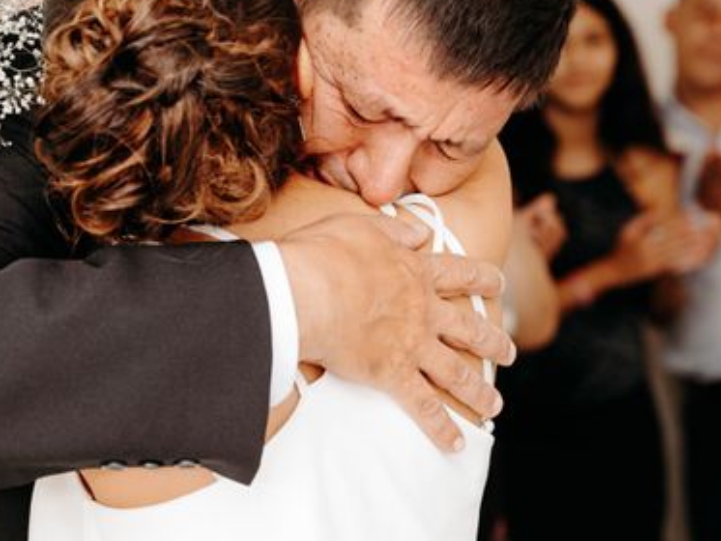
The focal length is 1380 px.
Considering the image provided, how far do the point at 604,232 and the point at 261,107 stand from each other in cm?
239

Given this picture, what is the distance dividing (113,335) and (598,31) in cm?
252

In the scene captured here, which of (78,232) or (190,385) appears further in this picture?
(78,232)

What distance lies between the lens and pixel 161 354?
32.1 inches

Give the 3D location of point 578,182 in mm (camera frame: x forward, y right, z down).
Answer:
(3220, 504, -204)

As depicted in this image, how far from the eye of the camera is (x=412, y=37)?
103 centimetres

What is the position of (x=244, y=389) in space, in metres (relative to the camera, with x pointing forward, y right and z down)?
(0.83, -0.07, 0.07)

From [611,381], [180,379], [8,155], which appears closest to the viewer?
[180,379]

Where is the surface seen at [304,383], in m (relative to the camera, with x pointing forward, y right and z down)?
(0.94, -0.04, 0.08)

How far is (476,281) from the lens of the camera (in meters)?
1.05

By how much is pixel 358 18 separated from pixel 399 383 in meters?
0.29

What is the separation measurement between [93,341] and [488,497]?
2.37 meters

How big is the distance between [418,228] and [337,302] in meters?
0.19

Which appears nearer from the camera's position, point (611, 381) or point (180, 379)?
point (180, 379)

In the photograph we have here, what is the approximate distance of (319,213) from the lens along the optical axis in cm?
103

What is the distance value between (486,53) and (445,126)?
0.07 meters

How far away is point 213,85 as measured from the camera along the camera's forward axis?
0.84 meters

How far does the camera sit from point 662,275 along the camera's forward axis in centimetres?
343

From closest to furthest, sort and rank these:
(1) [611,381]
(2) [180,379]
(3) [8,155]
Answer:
1. (2) [180,379]
2. (3) [8,155]
3. (1) [611,381]

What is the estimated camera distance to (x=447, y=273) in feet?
3.37

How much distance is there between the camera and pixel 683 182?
12.0 feet

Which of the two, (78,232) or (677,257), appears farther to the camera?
(677,257)

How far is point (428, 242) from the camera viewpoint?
3.54 feet
